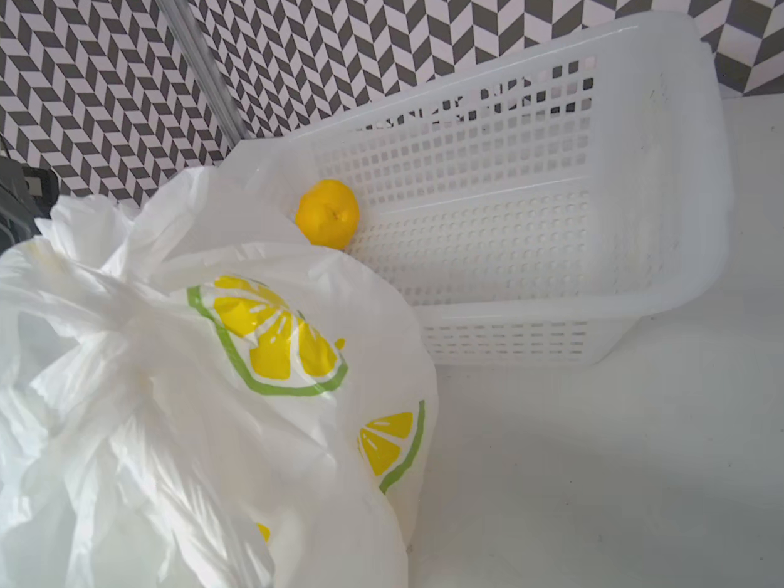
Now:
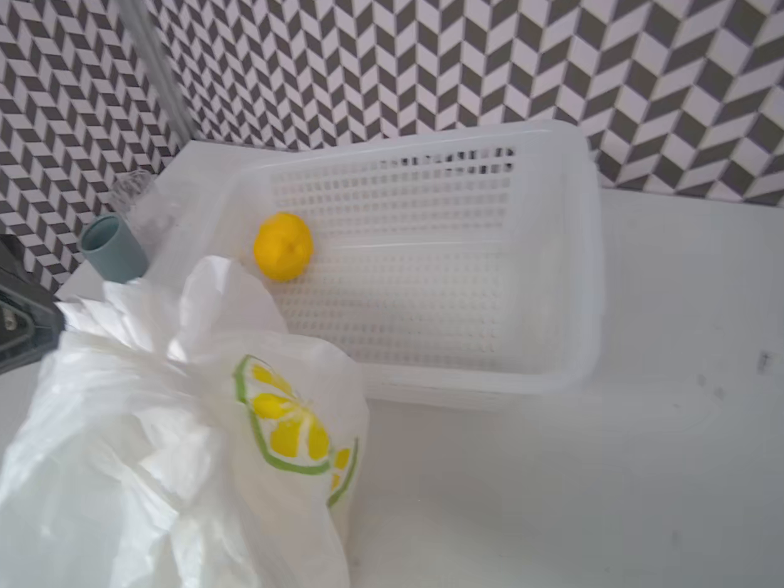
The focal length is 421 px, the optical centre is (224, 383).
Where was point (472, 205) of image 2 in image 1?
[547, 140]
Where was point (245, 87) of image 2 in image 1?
[290, 74]
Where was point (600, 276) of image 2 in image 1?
[720, 166]
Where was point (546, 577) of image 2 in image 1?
[669, 561]
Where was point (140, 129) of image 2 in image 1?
[191, 135]
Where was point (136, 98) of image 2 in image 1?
[187, 105]
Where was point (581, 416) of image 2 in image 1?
[711, 363]
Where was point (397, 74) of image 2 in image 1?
[450, 21]
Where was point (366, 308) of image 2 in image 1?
[423, 270]
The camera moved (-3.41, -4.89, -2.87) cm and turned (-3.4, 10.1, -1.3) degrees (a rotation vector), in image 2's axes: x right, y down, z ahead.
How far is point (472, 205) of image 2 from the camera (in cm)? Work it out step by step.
Match in image 1: (547, 140)
Lens distortion: small, but non-square pixels can throw off triangulation
Estimated depth: about 43.7 cm
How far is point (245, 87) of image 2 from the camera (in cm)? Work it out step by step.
Match in image 1: (290, 74)
Lens distortion: small, but non-square pixels can throw off triangulation
Estimated depth: about 65.0 cm
